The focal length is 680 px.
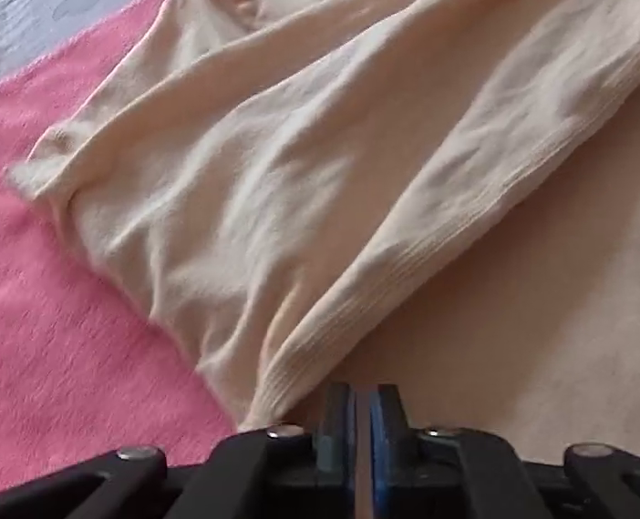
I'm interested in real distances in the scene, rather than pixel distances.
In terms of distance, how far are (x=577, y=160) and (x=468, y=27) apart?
0.214 ft

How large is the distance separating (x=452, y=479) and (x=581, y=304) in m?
0.108

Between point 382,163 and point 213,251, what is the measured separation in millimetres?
58

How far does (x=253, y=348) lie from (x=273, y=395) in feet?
0.052

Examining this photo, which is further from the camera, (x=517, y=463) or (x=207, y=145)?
(x=207, y=145)

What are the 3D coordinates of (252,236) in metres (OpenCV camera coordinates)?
(-0.020, -0.007, 0.199)

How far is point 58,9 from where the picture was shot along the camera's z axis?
35.3 centimetres

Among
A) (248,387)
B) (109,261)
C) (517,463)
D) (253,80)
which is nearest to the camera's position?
(517,463)

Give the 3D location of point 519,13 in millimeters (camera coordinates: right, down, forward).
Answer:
(73, -92, 234)

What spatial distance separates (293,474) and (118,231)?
13.6cm

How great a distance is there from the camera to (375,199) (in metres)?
0.203

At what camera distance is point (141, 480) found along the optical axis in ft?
0.286

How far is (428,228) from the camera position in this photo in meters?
0.189

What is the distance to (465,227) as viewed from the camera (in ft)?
0.613

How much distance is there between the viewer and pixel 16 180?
23.6 centimetres

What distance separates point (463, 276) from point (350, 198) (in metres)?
0.041

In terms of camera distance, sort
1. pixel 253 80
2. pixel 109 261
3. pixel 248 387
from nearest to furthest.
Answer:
1. pixel 248 387
2. pixel 109 261
3. pixel 253 80

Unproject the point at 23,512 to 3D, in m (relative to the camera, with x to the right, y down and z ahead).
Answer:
(-0.038, 0.032, 0.078)

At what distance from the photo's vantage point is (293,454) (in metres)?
0.105

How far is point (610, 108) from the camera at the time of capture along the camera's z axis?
0.660 ft

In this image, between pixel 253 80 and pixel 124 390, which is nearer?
pixel 124 390

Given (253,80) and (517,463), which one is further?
(253,80)

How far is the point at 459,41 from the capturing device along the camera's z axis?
0.231 metres
